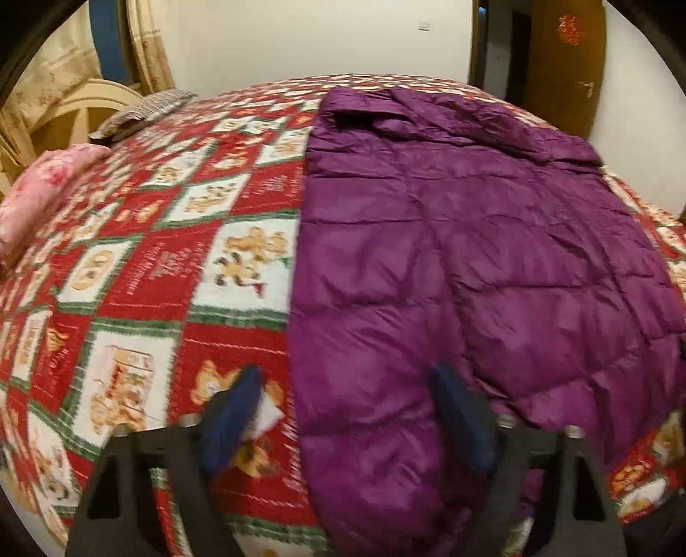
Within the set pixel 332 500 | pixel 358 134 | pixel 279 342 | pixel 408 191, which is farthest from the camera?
pixel 358 134

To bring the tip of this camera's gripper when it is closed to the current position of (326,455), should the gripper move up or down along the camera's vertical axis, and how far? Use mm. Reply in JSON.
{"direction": "down", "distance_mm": 23}

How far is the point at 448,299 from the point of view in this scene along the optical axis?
0.117 meters

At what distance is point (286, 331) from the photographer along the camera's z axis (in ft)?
0.399

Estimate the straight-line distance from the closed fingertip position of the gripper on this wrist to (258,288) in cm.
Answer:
6.1

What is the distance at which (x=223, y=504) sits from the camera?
2.99 inches

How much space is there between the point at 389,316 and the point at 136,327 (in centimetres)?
14.8

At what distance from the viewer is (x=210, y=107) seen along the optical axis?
2.053 ft

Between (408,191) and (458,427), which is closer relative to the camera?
(458,427)

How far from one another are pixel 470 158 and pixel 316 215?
0.506ft

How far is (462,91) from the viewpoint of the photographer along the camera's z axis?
613 millimetres

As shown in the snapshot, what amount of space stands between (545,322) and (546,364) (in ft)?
0.074

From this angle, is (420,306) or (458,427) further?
(420,306)

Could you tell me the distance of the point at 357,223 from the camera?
0.495 ft

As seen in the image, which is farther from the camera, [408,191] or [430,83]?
[430,83]

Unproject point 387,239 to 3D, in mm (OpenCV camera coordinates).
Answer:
(23, -31, 141)

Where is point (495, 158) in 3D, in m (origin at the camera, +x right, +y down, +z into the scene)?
(0.145, -0.132, 0.199)

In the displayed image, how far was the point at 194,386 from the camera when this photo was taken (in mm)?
106

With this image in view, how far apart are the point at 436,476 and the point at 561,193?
0.255 m

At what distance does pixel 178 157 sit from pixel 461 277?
0.423 meters

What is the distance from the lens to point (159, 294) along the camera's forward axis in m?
0.138

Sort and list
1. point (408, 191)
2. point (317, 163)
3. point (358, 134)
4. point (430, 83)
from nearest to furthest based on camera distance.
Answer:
point (408, 191), point (317, 163), point (358, 134), point (430, 83)

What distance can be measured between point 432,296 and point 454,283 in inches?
0.60

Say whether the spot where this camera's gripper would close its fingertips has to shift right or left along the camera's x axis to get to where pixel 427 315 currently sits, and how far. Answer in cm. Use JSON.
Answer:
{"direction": "right", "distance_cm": 3.7}

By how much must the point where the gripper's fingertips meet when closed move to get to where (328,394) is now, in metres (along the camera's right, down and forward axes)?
(-0.006, 0.003, -0.035)

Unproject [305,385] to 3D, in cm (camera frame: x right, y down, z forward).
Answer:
(-1.6, 3.6, 9.9)

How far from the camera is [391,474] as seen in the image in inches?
3.01
